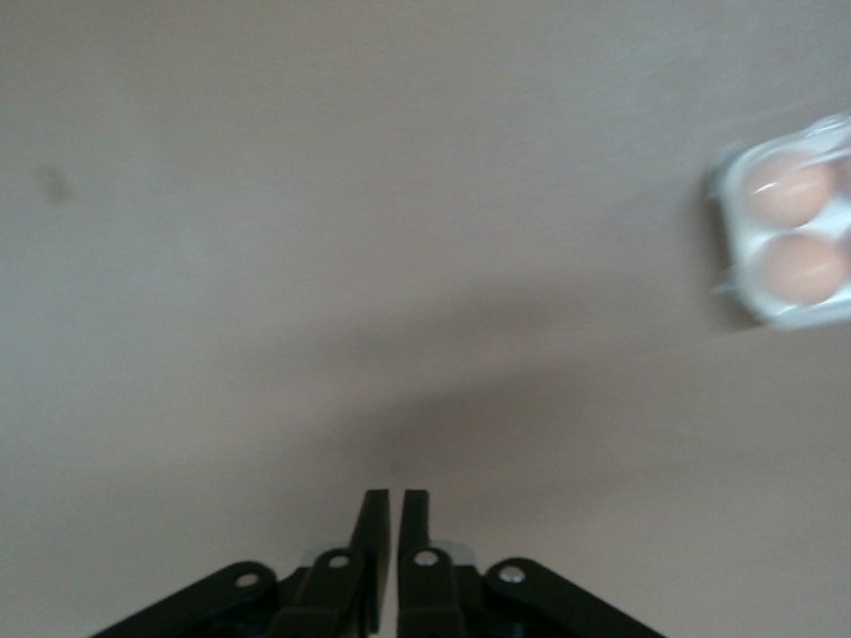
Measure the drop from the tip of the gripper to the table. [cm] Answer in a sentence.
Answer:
The fingertips are 21.4 cm off the table.
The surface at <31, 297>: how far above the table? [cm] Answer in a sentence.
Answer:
Relative to the table, the height of the surface at <31, 297> is 0.0 cm.
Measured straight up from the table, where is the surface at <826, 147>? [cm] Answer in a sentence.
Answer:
Relative to the table, the height of the surface at <826, 147> is 2.5 cm.
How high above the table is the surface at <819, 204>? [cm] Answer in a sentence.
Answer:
Relative to the table, the height of the surface at <819, 204> is 4.0 cm.
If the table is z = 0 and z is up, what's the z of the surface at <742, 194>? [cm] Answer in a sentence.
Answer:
The surface at <742, 194> is 3.5 cm above the table.
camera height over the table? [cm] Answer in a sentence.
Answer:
The lens's height over the table is 35.3 cm.
